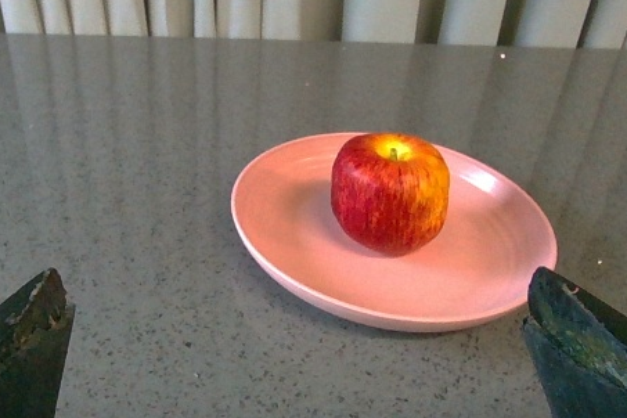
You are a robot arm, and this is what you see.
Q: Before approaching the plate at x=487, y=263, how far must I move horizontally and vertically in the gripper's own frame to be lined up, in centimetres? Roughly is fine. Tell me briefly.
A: Shift 14 centimeters to the right and 15 centimeters down.
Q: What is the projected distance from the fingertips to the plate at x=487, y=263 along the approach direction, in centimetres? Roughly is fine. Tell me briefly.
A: Estimated 17 centimeters.
